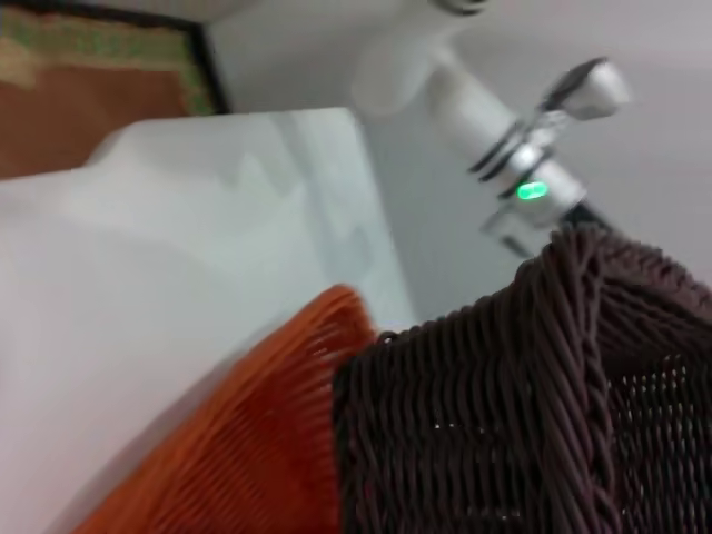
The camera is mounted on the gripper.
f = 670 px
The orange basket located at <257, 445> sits 18 in from the camera.
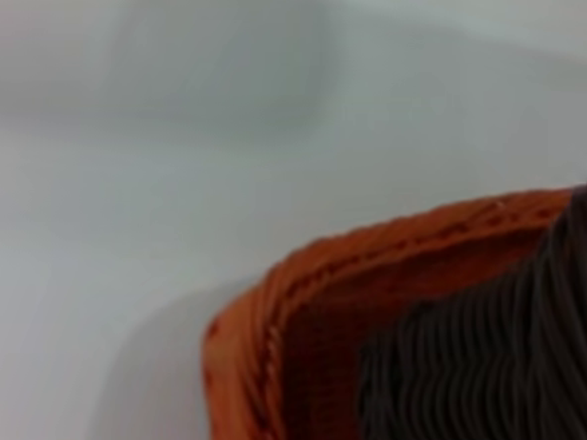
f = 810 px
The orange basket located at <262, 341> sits 9 in from the camera.
